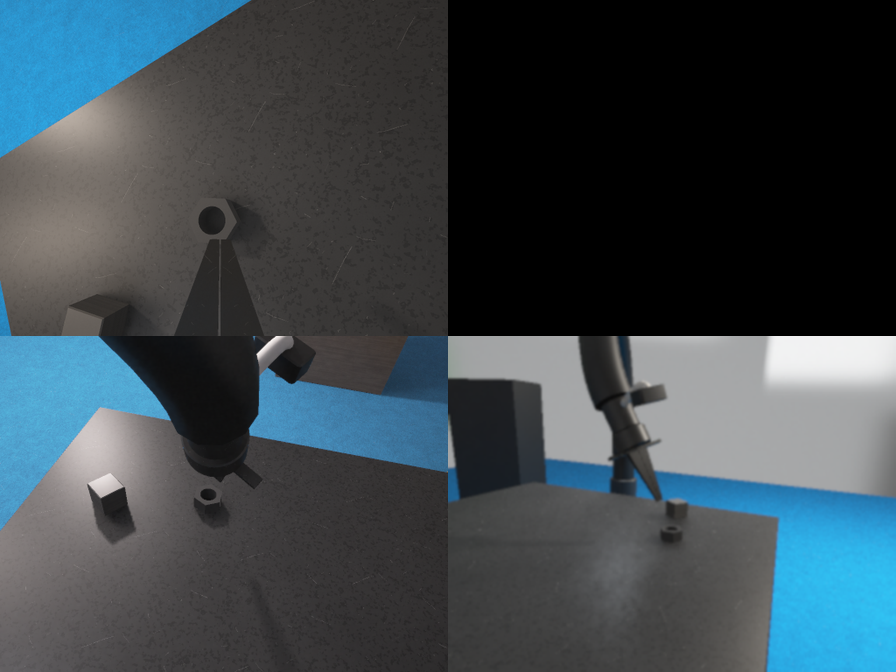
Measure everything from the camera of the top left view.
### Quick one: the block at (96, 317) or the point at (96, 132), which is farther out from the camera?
The point at (96, 132).

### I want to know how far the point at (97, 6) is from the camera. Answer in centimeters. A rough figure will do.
Somewhere near 127 centimeters.

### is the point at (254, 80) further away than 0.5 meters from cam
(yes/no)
no

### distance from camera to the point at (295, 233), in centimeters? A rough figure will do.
Depth: 23 centimeters.

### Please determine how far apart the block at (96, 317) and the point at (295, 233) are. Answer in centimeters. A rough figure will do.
Somewhere around 18 centimeters.

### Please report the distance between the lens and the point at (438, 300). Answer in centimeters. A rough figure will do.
About 19 centimeters.

